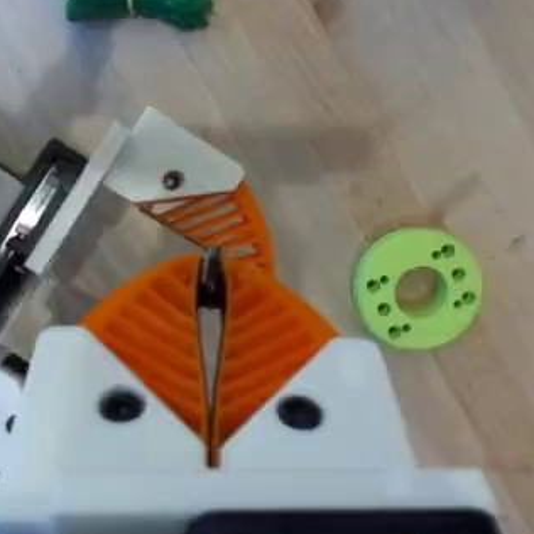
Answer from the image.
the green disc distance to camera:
44.2 cm
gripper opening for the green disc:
9.0 cm
